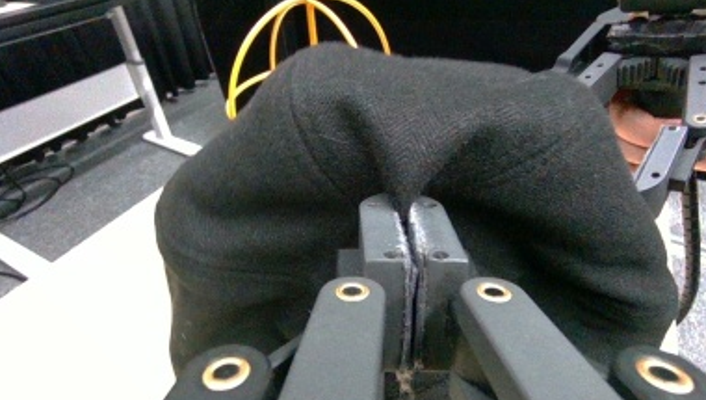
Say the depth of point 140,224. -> Close to 50.2 cm.
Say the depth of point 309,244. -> Close to 12.1 cm.
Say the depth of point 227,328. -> Close to 13.5 cm.
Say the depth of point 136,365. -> Close to 35.6 cm.
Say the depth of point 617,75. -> Close to 21.1 cm.
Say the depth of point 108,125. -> Close to 208.9 cm.
